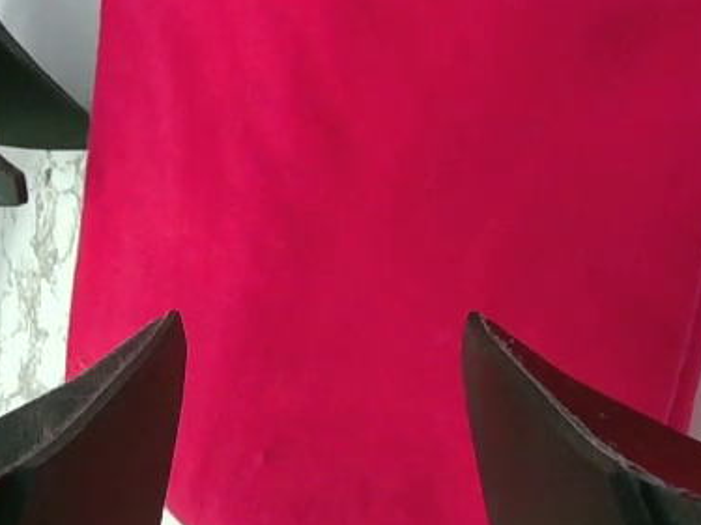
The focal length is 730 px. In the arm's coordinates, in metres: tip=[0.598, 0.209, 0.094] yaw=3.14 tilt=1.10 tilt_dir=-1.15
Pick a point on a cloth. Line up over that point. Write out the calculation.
Cloth: at (498, 88)
Where the gripper would land: (459, 327)
Error right in the image ≈ 0.018 m
Error up in the image ≈ 0.060 m
Image right, in the arm's axes = (cos(yaw), sin(yaw)) = (cos(3.14), sin(3.14)) = (-1.000, 0.002)
Image up, in the arm's axes = (-sin(yaw), cos(yaw)) = (-0.002, -1.000)
Move = error right × image right + error up × image up = 0.018 × (-1.000, 0.002) + 0.060 × (-0.002, -1.000) = (-0.018, -0.060) m
New position = tip + move = (0.598, 0.209) + (-0.018, -0.060) = (0.580, 0.149) m
Distance to move = √((-0.018)² + (-0.060)²) = 0.063 m
Lined up to begin with (within 0.02 m)? 0.063 ≥ 0.02, so no
